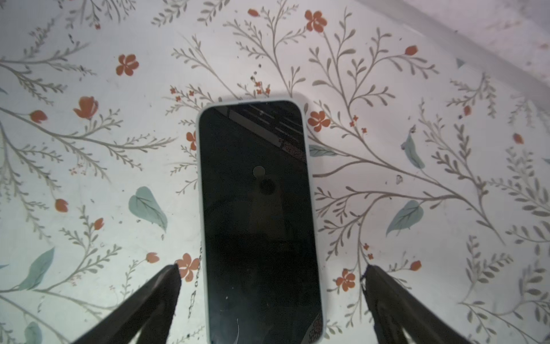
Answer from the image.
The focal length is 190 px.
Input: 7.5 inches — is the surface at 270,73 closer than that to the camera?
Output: Yes
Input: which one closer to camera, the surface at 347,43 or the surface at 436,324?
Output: The surface at 436,324
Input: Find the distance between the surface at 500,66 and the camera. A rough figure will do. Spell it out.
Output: Six inches
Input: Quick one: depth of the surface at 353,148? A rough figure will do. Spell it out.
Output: Six inches
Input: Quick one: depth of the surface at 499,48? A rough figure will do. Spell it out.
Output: Seven inches
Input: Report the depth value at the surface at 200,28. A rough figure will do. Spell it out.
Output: Six inches
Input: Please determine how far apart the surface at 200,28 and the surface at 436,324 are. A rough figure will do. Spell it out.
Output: Eight inches
